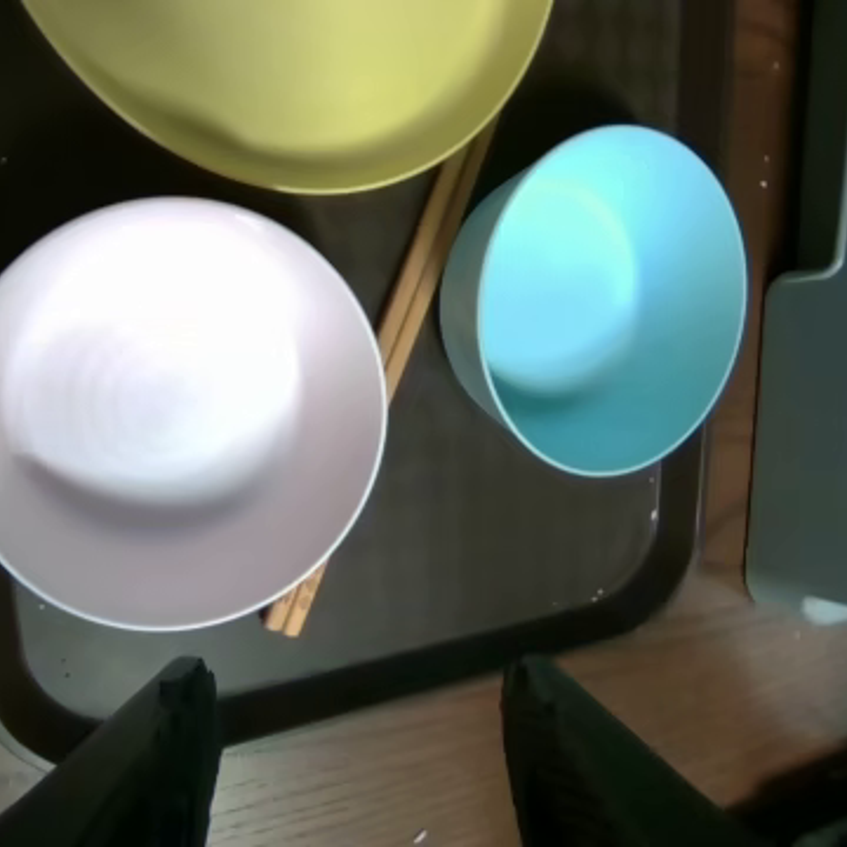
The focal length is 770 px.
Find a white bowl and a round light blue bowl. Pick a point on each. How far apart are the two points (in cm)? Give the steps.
White bowl: pixel (168, 389), depth ≈ 24.8 cm
Round light blue bowl: pixel (596, 262), depth ≈ 31.0 cm
Gap across the image ≈ 16.8 cm
Depth gap = 31.0 - 24.8 = 6.2 cm
Total distance = √(gap across the image² + depth gap²) = √(16.8² + 6.2²) = 17.9 cm
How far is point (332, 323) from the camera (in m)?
0.234
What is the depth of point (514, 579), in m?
0.325
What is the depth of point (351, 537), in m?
0.288
